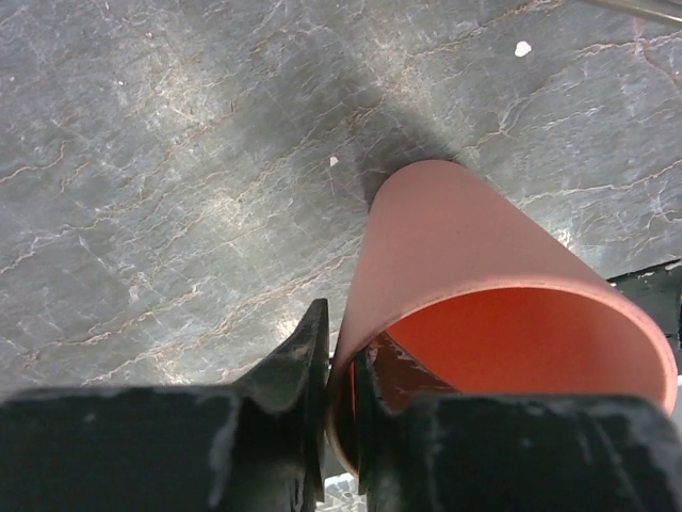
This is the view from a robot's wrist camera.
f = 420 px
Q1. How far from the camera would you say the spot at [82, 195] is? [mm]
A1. ~191 mm.

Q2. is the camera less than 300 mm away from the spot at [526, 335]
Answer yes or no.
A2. Yes.

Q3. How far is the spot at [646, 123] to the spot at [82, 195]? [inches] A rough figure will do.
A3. ~11 in.

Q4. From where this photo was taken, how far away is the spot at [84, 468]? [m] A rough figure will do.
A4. ~0.03 m.

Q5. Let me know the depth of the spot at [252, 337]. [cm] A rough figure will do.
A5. ~25 cm.

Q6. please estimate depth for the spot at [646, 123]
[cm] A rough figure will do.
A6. ~21 cm.

